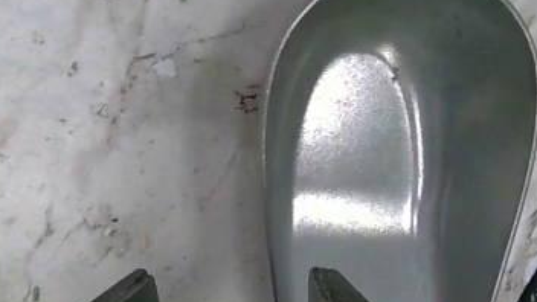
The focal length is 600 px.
Operator: does the gripper need to shift right to line up with the metal scoop located at (x=408, y=170)
Robot: Yes.
Operator: how far is the metal scoop located at (x=408, y=170) in front of gripper along the direction its pointing
Use meters. Leave out the unit.
Robot: 0.056
